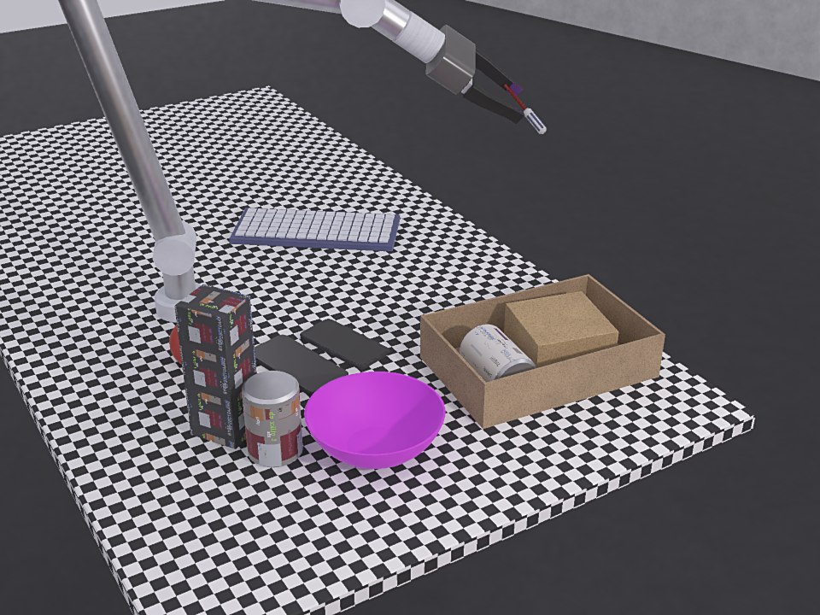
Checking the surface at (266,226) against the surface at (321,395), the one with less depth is the surface at (321,395).
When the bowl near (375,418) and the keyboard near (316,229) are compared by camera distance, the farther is the keyboard.
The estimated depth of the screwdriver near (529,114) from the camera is 5.4 ft.
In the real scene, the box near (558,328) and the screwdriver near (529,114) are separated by 1.1 ft, point to point.
